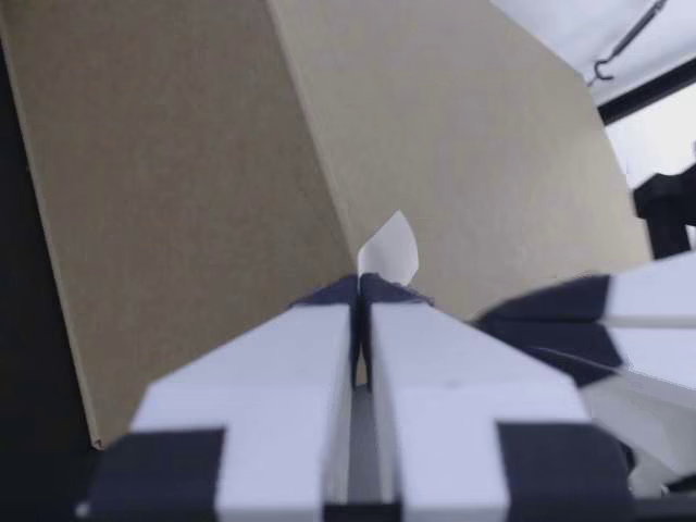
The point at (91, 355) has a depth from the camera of 8.9 inches.
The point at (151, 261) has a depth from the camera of 8.2 inches.
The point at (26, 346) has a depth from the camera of 8.7 inches.
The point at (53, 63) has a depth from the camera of 9.2 inches.
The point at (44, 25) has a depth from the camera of 9.3 inches.
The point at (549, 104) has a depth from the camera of 15.9 inches.
